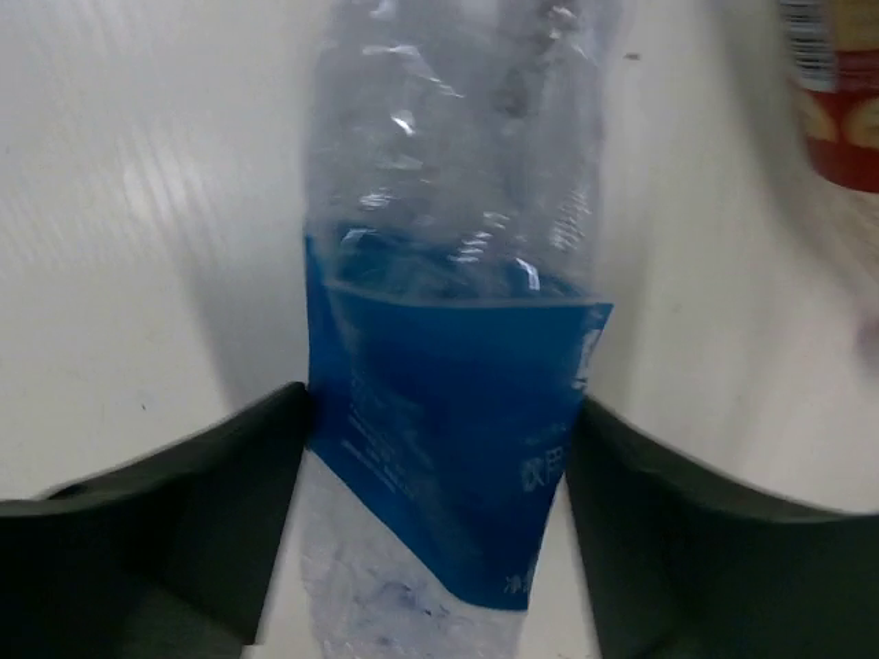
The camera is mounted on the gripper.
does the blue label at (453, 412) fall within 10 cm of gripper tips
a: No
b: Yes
b
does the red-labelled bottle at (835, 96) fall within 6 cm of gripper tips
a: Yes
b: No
b
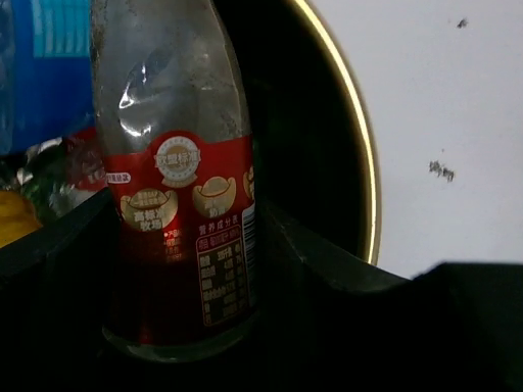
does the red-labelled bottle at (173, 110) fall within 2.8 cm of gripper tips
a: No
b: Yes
a
